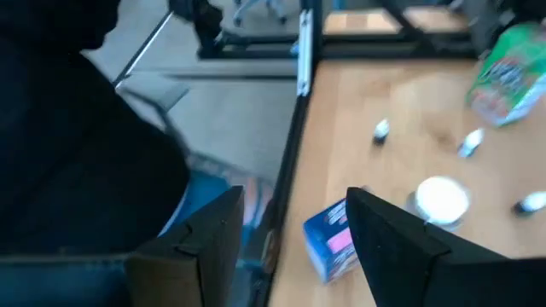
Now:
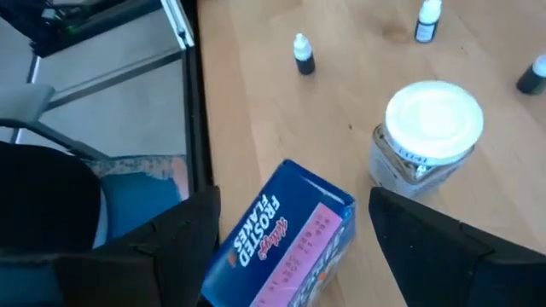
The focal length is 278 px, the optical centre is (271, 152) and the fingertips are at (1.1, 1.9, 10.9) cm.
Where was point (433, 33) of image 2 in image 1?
[470, 155]
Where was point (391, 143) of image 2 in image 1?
[415, 202]
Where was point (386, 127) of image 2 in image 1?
[416, 193]
